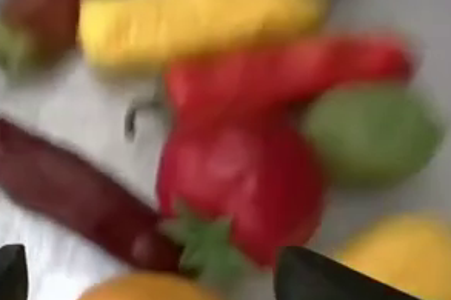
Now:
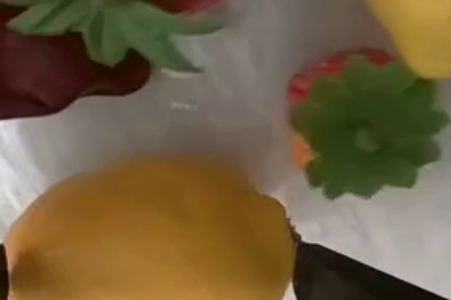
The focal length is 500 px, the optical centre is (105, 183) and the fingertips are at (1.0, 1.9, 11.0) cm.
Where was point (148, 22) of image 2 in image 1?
[229, 260]
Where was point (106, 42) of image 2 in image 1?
[195, 256]
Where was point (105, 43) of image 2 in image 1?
[194, 257]
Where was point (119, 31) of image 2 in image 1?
[206, 255]
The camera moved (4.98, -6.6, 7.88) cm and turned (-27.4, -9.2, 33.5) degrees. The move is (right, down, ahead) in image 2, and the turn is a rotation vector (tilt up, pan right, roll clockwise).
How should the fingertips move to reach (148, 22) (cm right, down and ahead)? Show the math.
Match in image 1: (229, 260)
Lens distortion: small
With the camera's turn undone = (229, 260) rotated by (27.4, 9.2, -33.5) degrees = (280, -97)
Disparity in x = 280 − 148 = 132 px
Pixels from centre = 280 − 105 = 175 px
Depth = (focal length × move right − pixels from centre × move ahead) / disparity = (500 × 4.98 − 175 × 7.88) / 132 = (2490 − 1379) / 132 = 1111 / 132 = 8.4 cm
Right of the camera = (x − centre x) × depth / focal length = (148 − 105) × 8.4 / 500 = 0.7 cm
Down from the camera = (y − centre y) × depth / focal length = (22 − 183) × 8.4 / 500 = -2.7 cm
Offset = (right, down, depth) − fingertips = (0.7, -2.7, 8.4) − (1.0, 1.9, 11.0) = (-0.3, -4.6, -2.6) cm
If I closed now, would that point be between the fingertips? no
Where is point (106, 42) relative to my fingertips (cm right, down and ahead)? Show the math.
Match in image 1: (195, 256)
Lens distortion: small
With the camera's turn undone = (195, 256) rotated by (27.4, 9.2, -33.5) degrees = (242, -76)
Disparity in x = 242 − 106 = 136 px
Pixels from centre = 242 − 105 = 137 px
Depth = (focal length × move right − pixels from centre × move ahead) / disparity = (500 × 4.98 − 137 × 7.88) / 136 = (2490 − 1079.56) / 136 = 1410.44 / 136 = 10.4 cm
Right of the camera = (x − centre x) × depth / focal length = (106 − 105) × 10.4 / 500 = 0.0 cm
Down from the camera = (y − centre y) × depth / focal length = (42 − 183) × 10.4 / 500 = -2.9 cm
Offset = (right, down, depth) − fingertips = (0.0, -2.9, 10.4) − (1.0, 1.9, 11.0) = (-1.0, -4.8, -0.6) cm
If I closed now, would that point be between the fingertips? no
